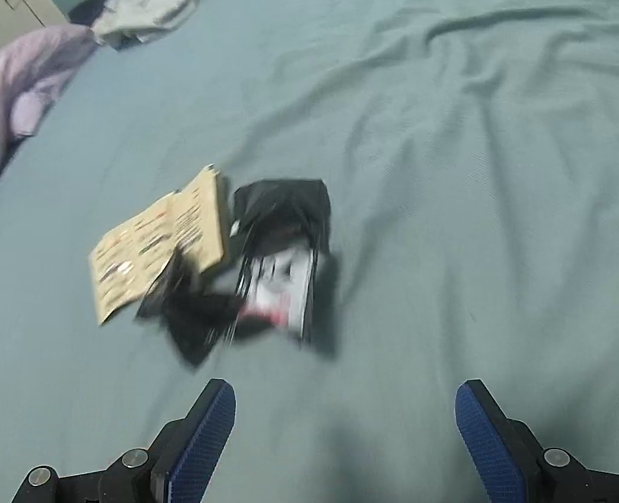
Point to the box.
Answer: Not in this picture
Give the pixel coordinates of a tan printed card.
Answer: [156, 243]
